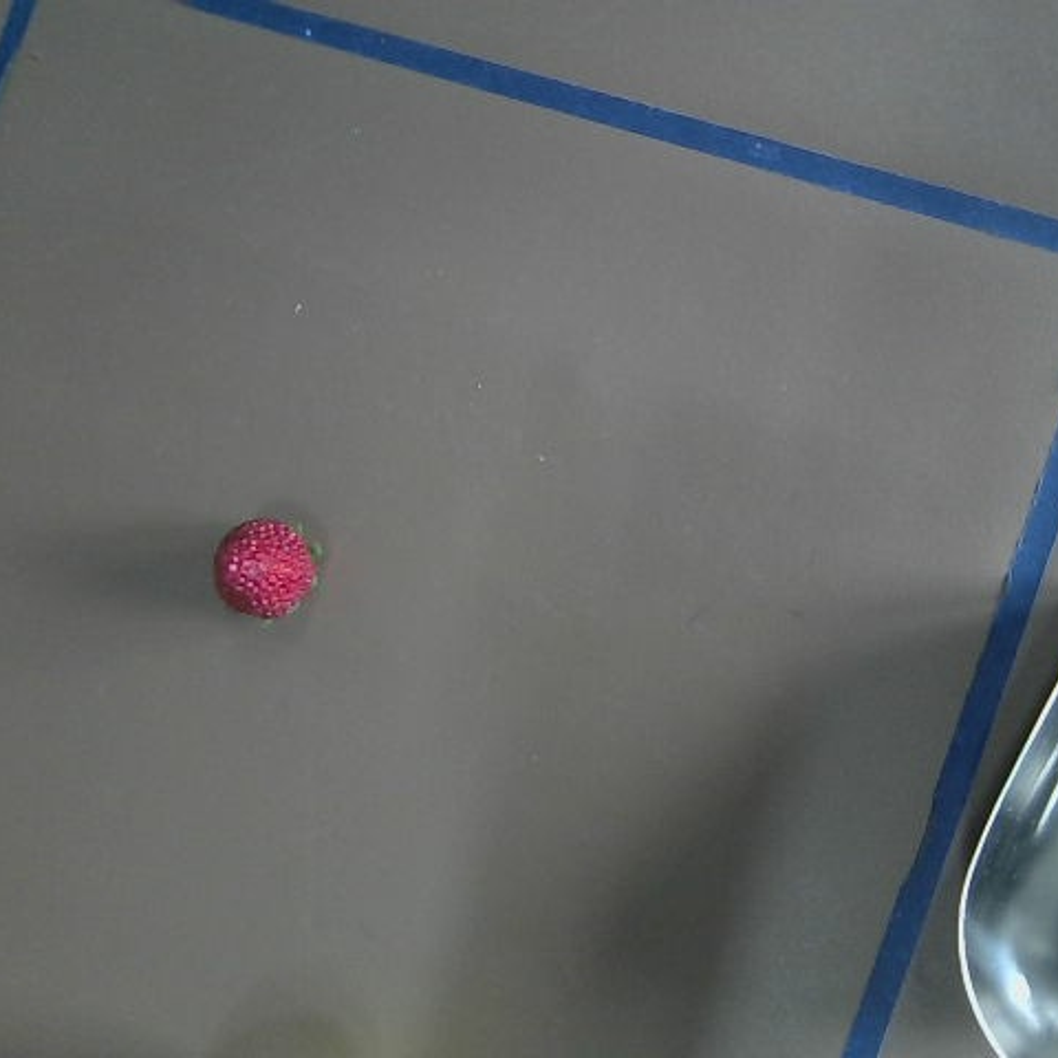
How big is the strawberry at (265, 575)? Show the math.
Physical size ≈ 3.2 cm
Edge pixels: (265, 519), (265, 618)
Size in pixels = 618 − 519 = 99 px
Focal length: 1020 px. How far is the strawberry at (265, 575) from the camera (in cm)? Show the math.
Depth = focal length × physical size / size in pixels = 1020 × 3.2 / 99 = 33.0 cm
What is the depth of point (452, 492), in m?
0.339
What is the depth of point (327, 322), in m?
0.348
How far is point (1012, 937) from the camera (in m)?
0.285
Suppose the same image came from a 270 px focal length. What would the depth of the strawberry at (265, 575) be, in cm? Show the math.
Depth = focal length × physical size / size in pixels = 270 × 3.2 / 99 = 8.7 cm
